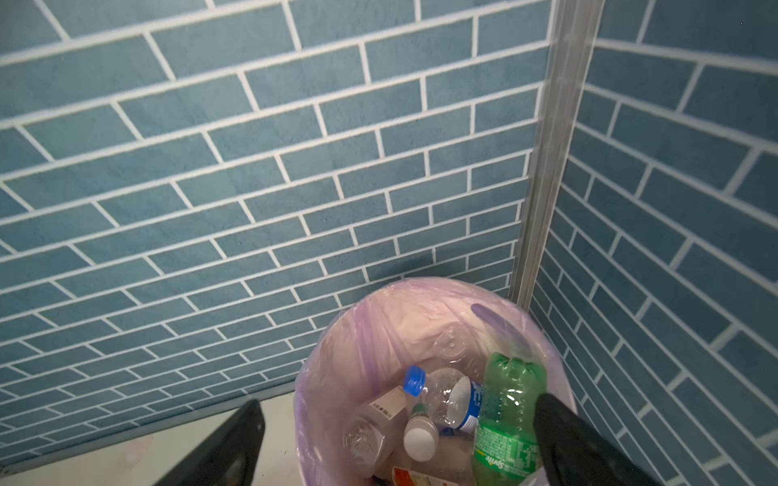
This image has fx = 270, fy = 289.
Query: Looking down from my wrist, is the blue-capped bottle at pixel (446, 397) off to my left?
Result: No.
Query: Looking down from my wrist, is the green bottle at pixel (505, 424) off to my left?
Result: No.
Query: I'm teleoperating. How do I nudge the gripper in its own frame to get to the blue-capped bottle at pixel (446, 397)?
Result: 2.6 inches to the right, 8.5 inches down, 6.7 inches forward.
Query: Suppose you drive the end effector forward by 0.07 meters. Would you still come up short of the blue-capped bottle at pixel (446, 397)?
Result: Yes.
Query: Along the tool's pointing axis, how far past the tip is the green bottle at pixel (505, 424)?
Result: 4.3 inches.
